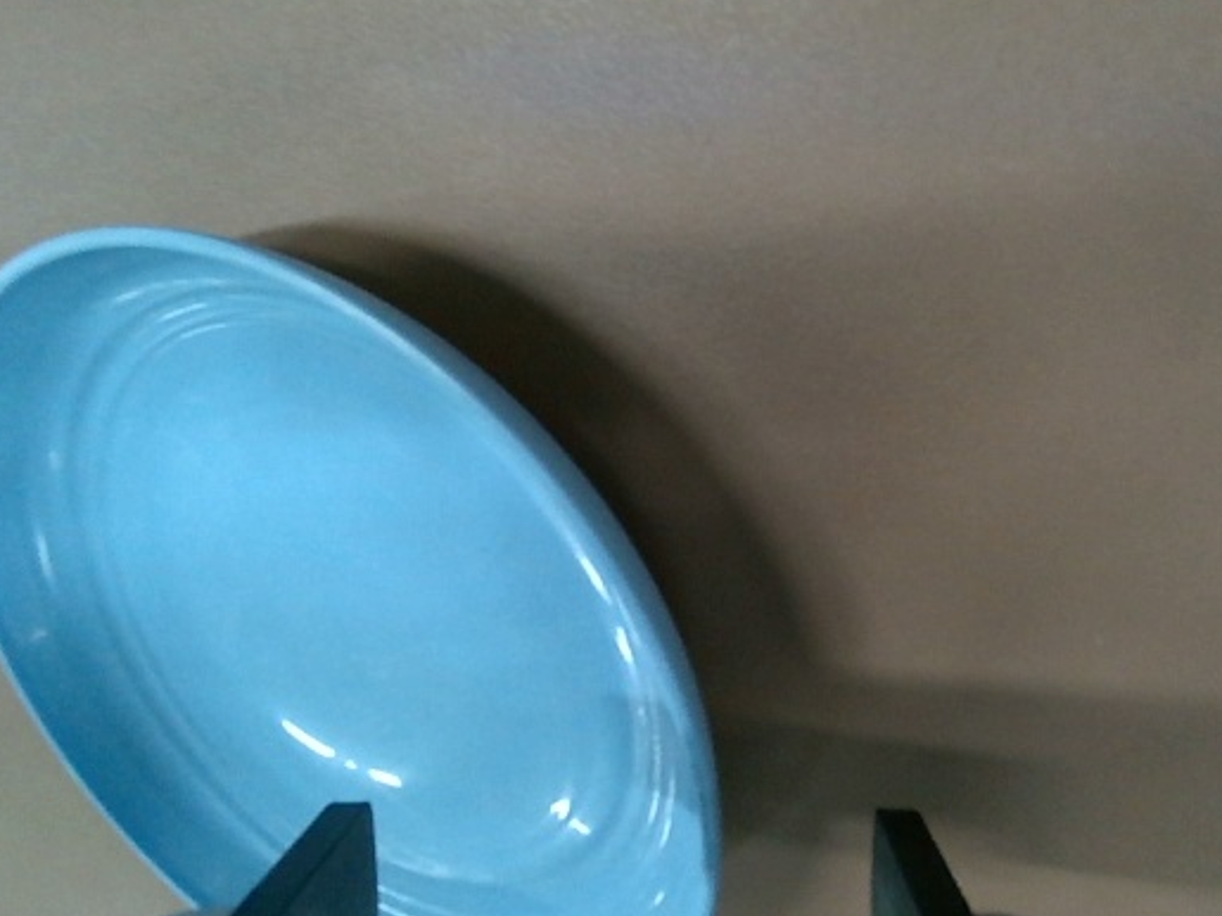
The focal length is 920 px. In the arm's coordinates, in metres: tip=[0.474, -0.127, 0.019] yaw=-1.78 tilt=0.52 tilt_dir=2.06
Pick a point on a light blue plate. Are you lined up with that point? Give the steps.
Light blue plate: pixel (288, 570)
Going straight down, the gripper lands at: (668, 777)
Error right in the image ≈ -0.098 m
Error up in the image ≈ 0.021 m
Image right, in the arm's axes = (cos(yaw), sin(yaw)) = (cos(-1.78), sin(-1.78)) = (-0.208, -0.978)
Image up, in the arm's axes = (-sin(yaw), cos(yaw)) = (0.978, -0.208)
Move = error right · image right + error up · image up = -0.098 · (-0.208, -0.978) + 0.021 · (0.978, -0.208) = (0.041, 0.091) m
Goal = tip + move = (0.474, -0.127) + (0.041, 0.091) = (0.515, -0.036) m
Distance to move = √(0.041² + 0.091²) = 0.100 m
Lined up (within 0.02 m)? 0.100 ≥ 0.02, so no
